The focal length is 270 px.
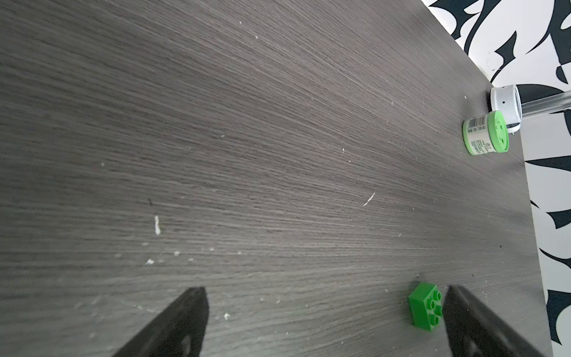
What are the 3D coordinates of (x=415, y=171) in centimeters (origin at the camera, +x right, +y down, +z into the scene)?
(16.9, -0.8, 32.5)

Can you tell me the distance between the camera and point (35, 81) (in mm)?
141

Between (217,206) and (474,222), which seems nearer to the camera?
(217,206)

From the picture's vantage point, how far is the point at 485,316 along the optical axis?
79 millimetres

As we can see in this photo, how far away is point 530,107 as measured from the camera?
670 millimetres

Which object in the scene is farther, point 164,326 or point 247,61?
point 247,61

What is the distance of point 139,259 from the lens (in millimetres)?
158

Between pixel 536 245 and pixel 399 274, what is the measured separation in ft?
1.989

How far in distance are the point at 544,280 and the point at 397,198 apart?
668mm

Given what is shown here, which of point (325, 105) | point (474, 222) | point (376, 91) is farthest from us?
point (474, 222)

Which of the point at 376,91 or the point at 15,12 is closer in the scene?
the point at 15,12

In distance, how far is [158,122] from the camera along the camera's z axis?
0.168 metres

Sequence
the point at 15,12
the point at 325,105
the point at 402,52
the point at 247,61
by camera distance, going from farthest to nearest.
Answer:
the point at 402,52, the point at 325,105, the point at 247,61, the point at 15,12

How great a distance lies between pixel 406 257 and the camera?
29.1 cm

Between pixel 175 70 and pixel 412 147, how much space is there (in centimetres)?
28.2

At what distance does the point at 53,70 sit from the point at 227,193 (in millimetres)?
106

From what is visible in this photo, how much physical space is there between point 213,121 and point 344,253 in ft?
0.498

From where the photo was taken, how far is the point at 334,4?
10.85 inches

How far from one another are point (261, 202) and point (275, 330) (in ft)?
0.273

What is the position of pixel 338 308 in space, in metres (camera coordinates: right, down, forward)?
(0.047, 0.102, 0.230)

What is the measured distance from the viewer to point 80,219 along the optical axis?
0.146 metres

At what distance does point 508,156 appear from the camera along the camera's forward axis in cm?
57.6

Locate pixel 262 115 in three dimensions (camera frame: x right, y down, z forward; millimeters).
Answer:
(-17, -47, 208)
